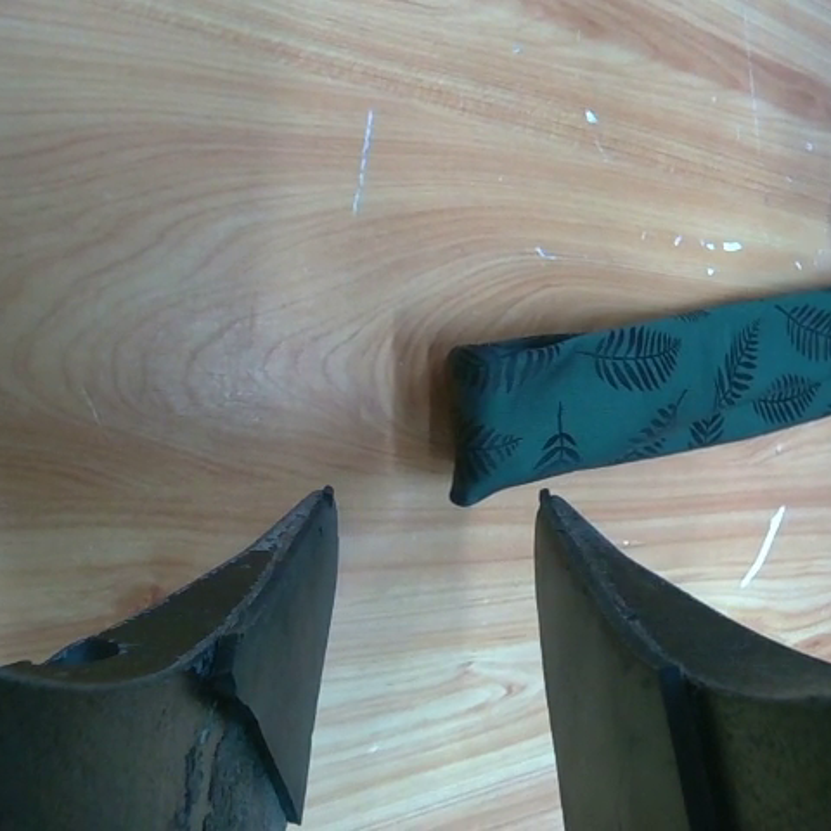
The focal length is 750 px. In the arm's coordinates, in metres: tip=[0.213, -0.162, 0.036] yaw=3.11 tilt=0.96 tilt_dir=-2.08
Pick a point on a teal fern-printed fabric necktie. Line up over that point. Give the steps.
Teal fern-printed fabric necktie: at (712, 376)
Where the gripper would land: (365, 488)
Error right in the image ≈ 0.109 m
Error up in the image ≈ 0.026 m
Image right, in the arm's axes = (cos(yaw), sin(yaw)) = (cos(3.11), sin(3.11)) = (-1.000, 0.032)
Image up, in the arm's axes = (-sin(yaw), cos(yaw)) = (-0.032, -1.000)
Move = error right * image right + error up * image up = 0.109 * (-1.000, 0.032) + 0.026 * (-0.032, -1.000) = (-0.110, -0.023) m
New position = tip + move = (0.213, -0.162) + (-0.110, -0.023) = (0.103, -0.185) m
Length of the move = sqrt((-0.110)^2 + (-0.023)^2) = 0.112 m
Lined up already (within 0.02 m)? 0.112 >= 0.02, so no
